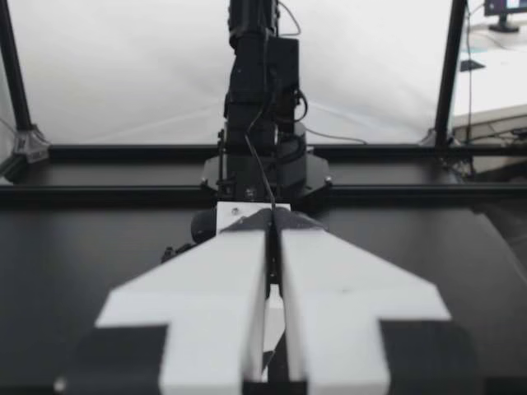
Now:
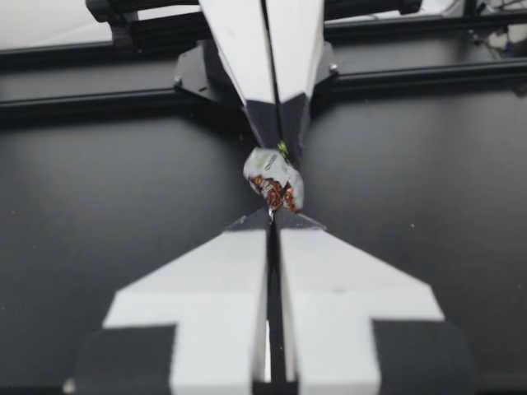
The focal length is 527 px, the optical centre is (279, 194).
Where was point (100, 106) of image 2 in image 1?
[138, 196]
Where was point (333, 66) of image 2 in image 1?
[328, 178]
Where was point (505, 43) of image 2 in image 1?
[469, 170]
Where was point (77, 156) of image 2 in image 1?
[119, 234]
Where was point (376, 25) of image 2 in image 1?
[365, 148]
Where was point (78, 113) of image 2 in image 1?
[119, 200]
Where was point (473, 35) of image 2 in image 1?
[443, 162]
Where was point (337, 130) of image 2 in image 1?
[330, 228]
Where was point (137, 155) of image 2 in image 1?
[168, 236]
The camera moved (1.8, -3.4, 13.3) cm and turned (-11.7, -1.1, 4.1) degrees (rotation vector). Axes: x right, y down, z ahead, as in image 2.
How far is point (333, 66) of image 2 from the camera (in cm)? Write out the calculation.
Match in image 1: (328, 178)
Lens distortion: small
Without the rotation = (328, 178) rotated by (11.7, 1.1, -4.1) degrees = (335, 64)
Disparity in x = 335 - 333 = 2 px, too small to triangulate
Depth by eye ≈ 62.9 cm
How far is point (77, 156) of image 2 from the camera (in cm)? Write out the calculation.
Match in image 1: (119, 234)
Lens distortion: small
Without the rotation = (119, 234) rotated by (11.7, 1.1, -4.1) degrees = (129, 137)
Disparity in x = 129 - 77 = 52 px
Pixels from centre = 129 - 279 = -150 px
Depth = (focal length * move right - pixels from centre * move ahead) / disparity = (527 * 1.8 - (-150) * 13.3) / 52 = (948.6 - (-1995)) / 52 = 2943.6 / 52 = 56.6 cm
